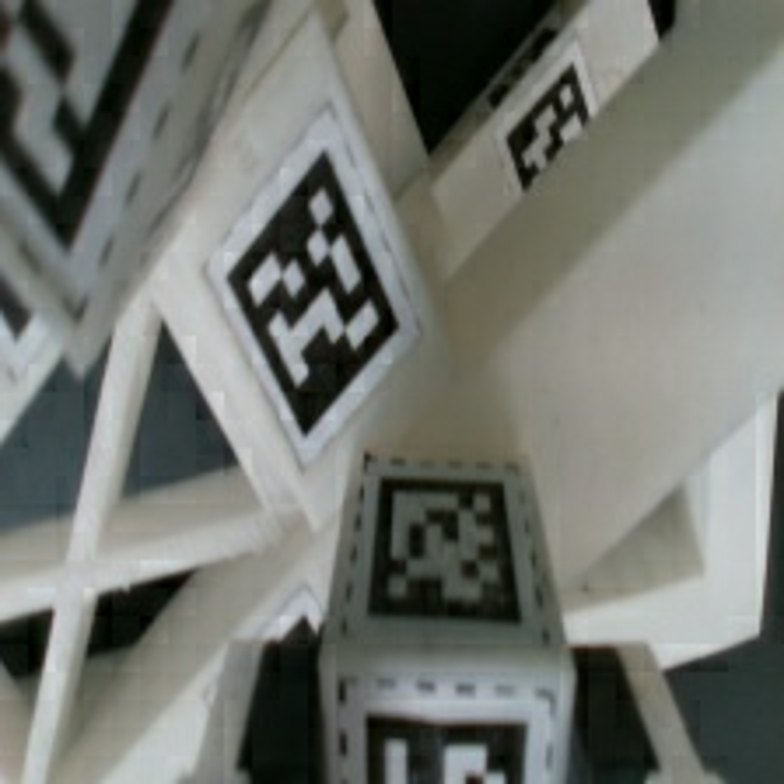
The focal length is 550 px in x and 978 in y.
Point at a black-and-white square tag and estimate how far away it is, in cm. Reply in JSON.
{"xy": [309, 285], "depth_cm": 8.1}
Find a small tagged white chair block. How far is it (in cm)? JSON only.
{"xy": [446, 649], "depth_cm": 6.1}
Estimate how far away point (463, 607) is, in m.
0.064
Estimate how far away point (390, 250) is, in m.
0.080
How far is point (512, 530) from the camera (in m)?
0.072
